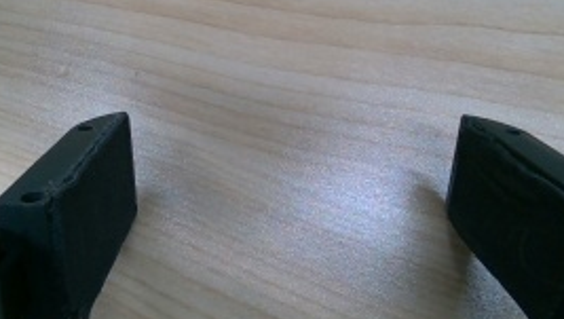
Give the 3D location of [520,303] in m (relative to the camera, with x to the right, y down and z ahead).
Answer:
(0.037, 0.022, 0.075)

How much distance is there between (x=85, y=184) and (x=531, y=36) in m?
0.12

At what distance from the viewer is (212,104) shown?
11.5 centimetres

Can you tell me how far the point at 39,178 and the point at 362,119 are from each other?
76 millimetres

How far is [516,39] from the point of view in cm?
12.9

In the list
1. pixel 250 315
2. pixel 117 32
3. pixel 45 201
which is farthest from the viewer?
pixel 117 32

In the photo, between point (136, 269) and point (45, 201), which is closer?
point (45, 201)

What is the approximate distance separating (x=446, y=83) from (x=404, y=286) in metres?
0.05

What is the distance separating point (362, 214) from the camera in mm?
105

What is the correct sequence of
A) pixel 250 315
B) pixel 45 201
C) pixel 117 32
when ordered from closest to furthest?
pixel 45 201, pixel 250 315, pixel 117 32

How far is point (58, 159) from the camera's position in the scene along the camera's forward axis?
7.1 centimetres

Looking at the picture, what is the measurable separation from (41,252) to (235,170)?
0.05 m

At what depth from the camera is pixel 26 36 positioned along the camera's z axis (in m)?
0.12

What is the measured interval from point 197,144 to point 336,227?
0.04 metres

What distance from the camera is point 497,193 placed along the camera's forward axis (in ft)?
0.26

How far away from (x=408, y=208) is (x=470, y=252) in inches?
0.61

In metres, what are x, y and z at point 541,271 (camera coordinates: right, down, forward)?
(0.038, 0.016, 0.070)

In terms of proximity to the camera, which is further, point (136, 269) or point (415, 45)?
point (415, 45)

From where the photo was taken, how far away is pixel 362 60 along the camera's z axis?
0.403 feet

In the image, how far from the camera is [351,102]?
117mm

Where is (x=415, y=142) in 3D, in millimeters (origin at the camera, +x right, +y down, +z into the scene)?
(32, -4, 114)

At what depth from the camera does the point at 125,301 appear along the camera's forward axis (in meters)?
0.09

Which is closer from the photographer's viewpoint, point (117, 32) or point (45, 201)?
point (45, 201)
